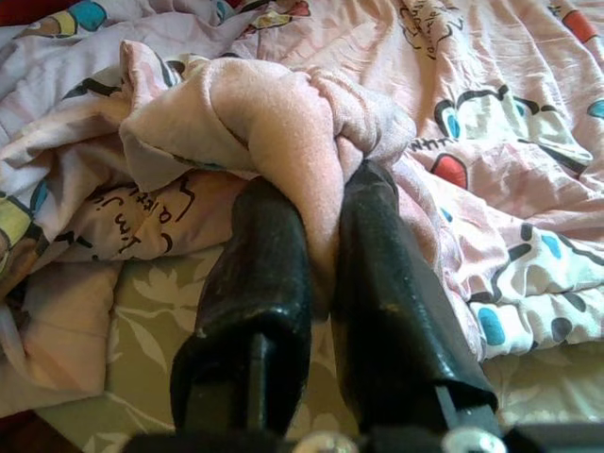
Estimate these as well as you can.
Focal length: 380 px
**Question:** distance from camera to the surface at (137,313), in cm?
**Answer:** approximately 30.5 cm

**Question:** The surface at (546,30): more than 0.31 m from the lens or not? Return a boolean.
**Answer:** true

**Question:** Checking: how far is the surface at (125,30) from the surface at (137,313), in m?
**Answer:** approximately 0.307 m

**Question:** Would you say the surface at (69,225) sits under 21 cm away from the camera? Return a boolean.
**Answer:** false

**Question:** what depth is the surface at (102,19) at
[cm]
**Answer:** approximately 40.4 cm

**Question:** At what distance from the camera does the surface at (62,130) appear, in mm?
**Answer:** approximately 261 mm

